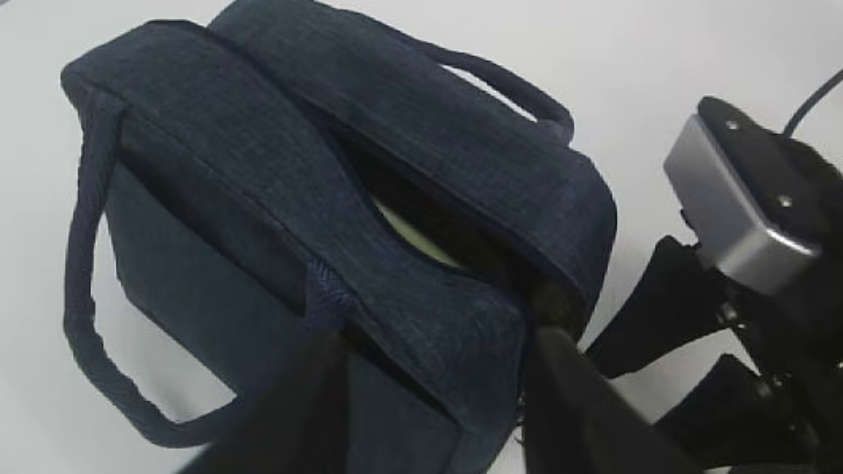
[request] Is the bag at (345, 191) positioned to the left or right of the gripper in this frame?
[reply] left
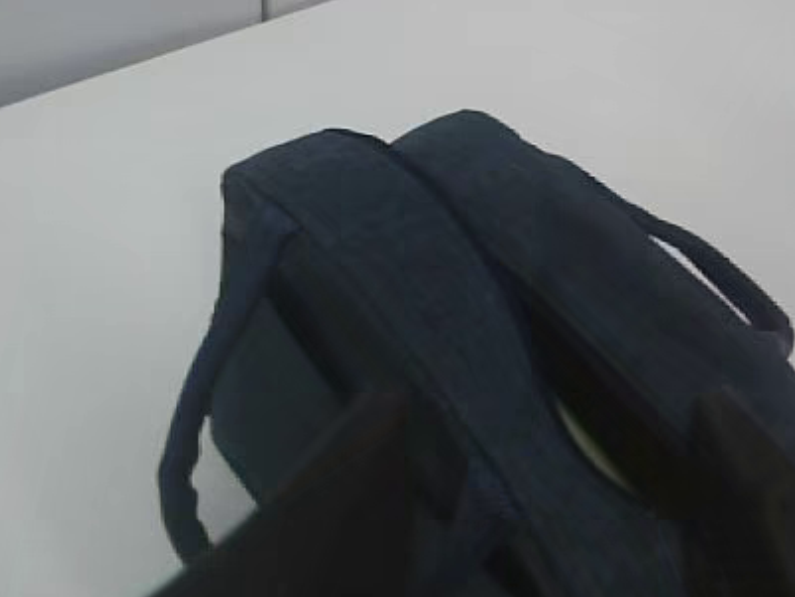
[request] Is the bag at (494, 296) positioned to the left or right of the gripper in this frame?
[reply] left
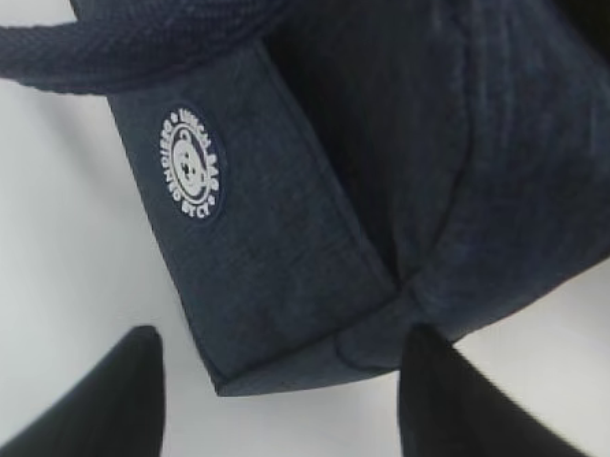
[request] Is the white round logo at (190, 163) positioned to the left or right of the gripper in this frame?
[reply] left
